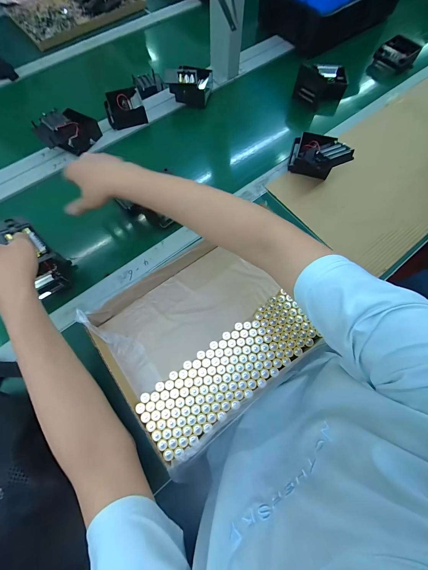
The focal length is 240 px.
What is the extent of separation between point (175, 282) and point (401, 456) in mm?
375

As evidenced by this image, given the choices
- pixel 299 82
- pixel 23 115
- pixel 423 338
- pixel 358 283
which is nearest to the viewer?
pixel 423 338

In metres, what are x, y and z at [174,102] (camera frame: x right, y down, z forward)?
(-0.106, -0.487, 0.642)

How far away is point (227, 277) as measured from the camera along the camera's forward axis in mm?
446

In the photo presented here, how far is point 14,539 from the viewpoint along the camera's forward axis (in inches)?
10.73

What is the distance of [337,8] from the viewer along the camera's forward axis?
0.637 metres

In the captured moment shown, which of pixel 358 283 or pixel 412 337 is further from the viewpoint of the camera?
pixel 358 283

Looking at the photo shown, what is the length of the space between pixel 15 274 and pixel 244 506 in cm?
40.4

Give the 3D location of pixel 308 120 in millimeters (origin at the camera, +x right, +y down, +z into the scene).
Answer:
(266, -464, 678)

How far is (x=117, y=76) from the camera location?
0.993m

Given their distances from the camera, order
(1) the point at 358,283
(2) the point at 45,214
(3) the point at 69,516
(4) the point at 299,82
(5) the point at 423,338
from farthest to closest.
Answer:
(4) the point at 299,82 > (2) the point at 45,214 > (3) the point at 69,516 > (1) the point at 358,283 > (5) the point at 423,338

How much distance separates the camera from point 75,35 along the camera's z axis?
0.759 meters

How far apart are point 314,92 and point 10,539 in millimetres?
1003

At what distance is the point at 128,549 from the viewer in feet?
0.747

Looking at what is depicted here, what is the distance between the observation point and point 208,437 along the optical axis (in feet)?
1.079

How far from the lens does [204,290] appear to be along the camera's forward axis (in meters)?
0.443

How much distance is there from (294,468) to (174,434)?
0.513ft

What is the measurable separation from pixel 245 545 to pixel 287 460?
10.2 centimetres

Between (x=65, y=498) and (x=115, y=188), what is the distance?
1.346 ft

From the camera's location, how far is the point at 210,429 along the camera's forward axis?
333 millimetres

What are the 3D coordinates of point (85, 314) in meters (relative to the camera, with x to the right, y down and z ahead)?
(-0.201, 0.046, 0.377)

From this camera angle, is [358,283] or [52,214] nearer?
[358,283]

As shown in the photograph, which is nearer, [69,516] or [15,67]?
[69,516]
